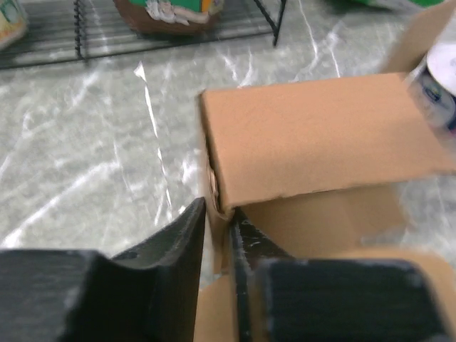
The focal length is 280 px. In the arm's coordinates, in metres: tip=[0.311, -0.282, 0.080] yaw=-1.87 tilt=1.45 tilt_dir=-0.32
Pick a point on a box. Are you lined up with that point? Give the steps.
Box: at (306, 154)
Spot straight below the gripper: (215, 205)
Error right in the image ≈ 0.034 m
Error up in the image ≈ 0.003 m
Image right, in the arm's axes = (cos(yaw), sin(yaw)) = (cos(-1.87), sin(-1.87)) = (-0.295, -0.956)
Image up, in the arm's axes = (-sin(yaw), cos(yaw)) = (0.956, -0.295)
Move = error right · image right + error up · image up = 0.034 · (-0.295, -0.956) + 0.003 · (0.956, -0.295) = (-0.007, -0.033) m
New position = tip + move = (0.311, -0.282) + (-0.007, -0.033) = (0.304, -0.315) m
Distance to move = √((-0.007)² + (-0.033)²) = 0.034 m
Lined up (within 0.02 m)? 0.034 ≥ 0.02, so no
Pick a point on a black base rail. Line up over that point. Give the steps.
Black base rail: at (81, 30)
Spot straight below the gripper: (215, 205)
Error right in the image ≈ -0.155 m
Error up in the image ≈ 0.236 m
Image right, in the arm's axes = (cos(yaw), sin(yaw)) = (cos(-1.87), sin(-1.87)) = (-0.295, -0.956)
Image up, in the arm's axes = (-sin(yaw), cos(yaw)) = (0.956, -0.295)
Move = error right · image right + error up · image up = -0.155 · (-0.295, -0.956) + 0.236 · (0.956, -0.295) = (0.271, 0.079) m
New position = tip + move = (0.311, -0.282) + (0.271, 0.079) = (0.582, -0.203) m
Distance to move = √(0.271² + 0.079²) = 0.282 m
Lined up already (within 0.02 m)? 0.282 ≥ 0.02, so no
